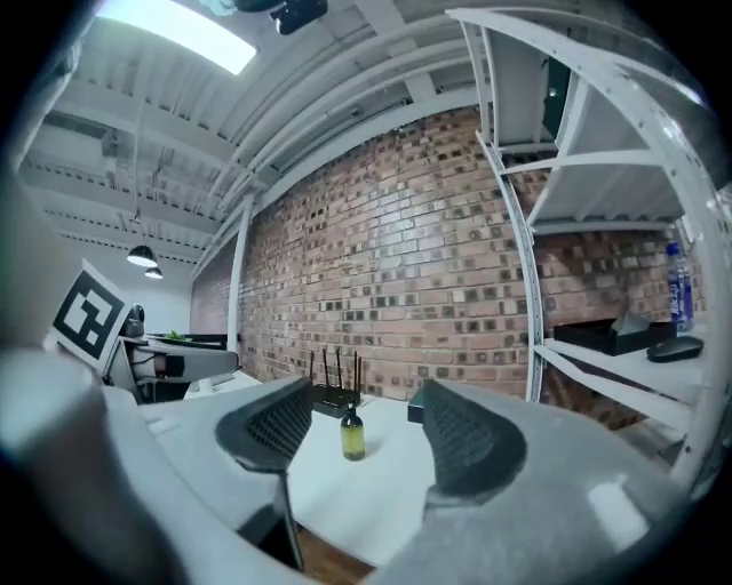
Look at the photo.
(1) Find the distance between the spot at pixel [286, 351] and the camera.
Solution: Close to 1.108 m.
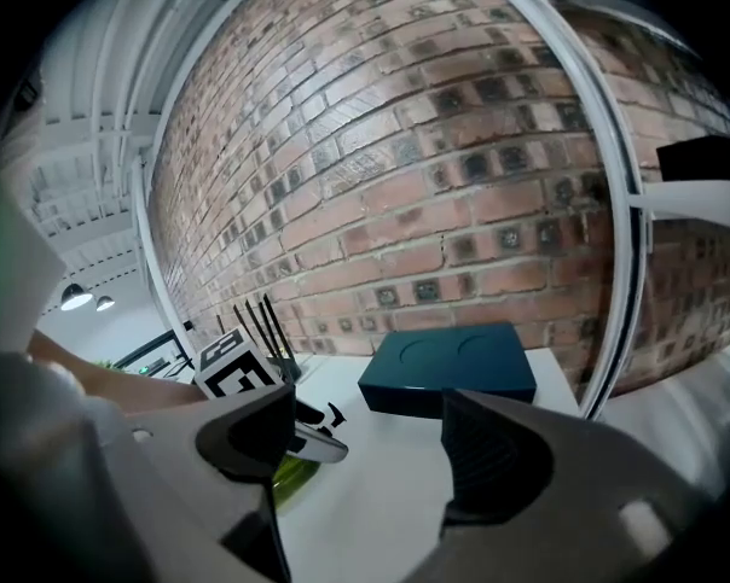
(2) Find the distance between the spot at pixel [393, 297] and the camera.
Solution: Close to 0.354 m.
